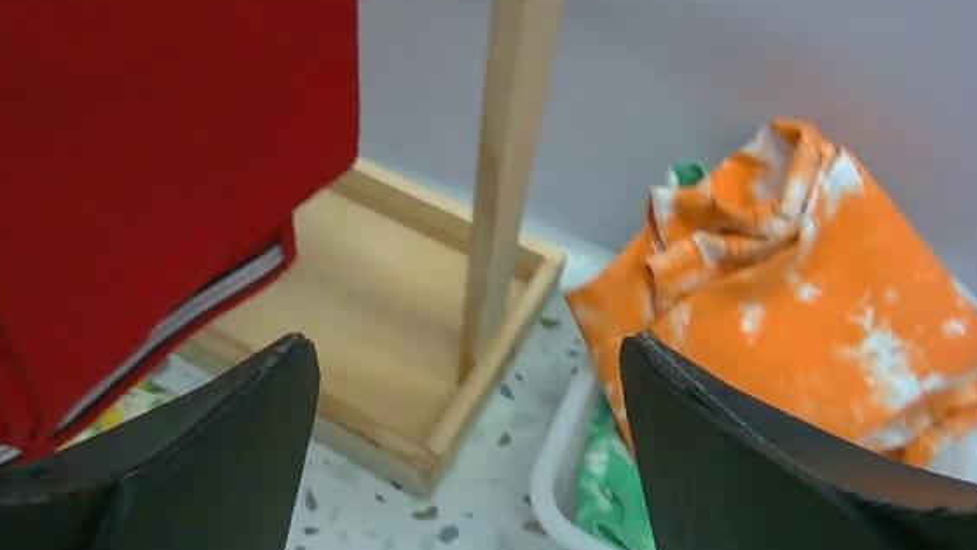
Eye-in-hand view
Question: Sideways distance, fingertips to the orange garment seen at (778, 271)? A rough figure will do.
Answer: 8 inches right

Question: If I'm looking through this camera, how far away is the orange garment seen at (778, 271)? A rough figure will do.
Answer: approximately 19 inches

